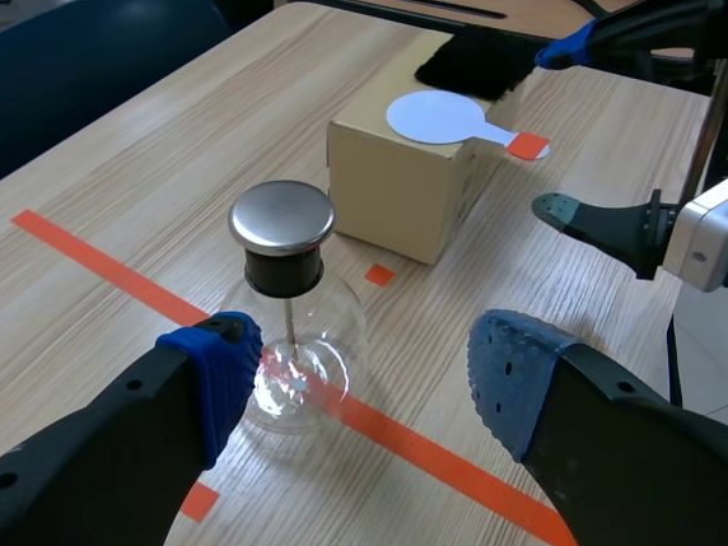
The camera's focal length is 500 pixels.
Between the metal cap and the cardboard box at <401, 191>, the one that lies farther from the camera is the cardboard box.
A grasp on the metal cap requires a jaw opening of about 47 millimetres.
